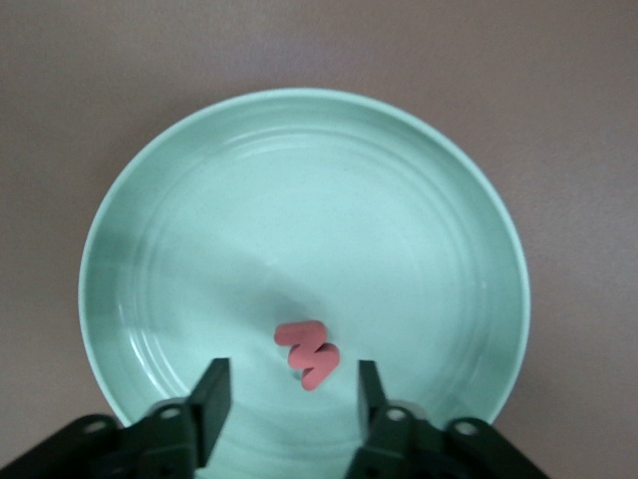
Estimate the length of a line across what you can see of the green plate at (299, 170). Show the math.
True size ≈ 19.4 cm
Edge pixels: (79, 283), (528, 283)
Size in the image = 528 - 79 = 449 px
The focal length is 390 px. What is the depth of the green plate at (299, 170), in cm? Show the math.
Depth = focal length · true size / size in the image = 390 · 19.4 / 449 = 16.9 cm
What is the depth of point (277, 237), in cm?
18.3
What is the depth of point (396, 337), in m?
0.192
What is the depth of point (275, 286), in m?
0.188
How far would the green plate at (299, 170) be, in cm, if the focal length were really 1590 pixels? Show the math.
Depth = focal length · true size / size in the image = 1590 · 19.4 / 449 = 68.7 cm
